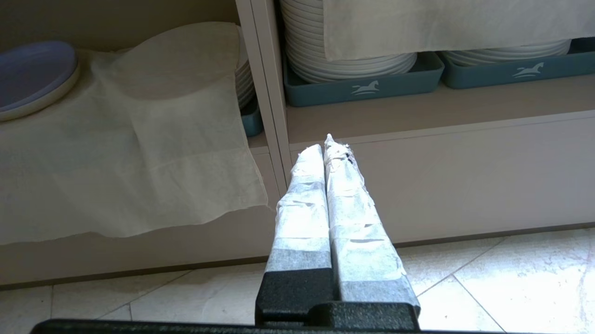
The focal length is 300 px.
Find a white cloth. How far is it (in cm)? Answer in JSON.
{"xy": [127, 163], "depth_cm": 43.9}
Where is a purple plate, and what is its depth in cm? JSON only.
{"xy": [38, 65], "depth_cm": 52.5}
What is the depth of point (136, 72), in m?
0.489
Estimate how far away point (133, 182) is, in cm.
44.7
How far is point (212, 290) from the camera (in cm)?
70.5
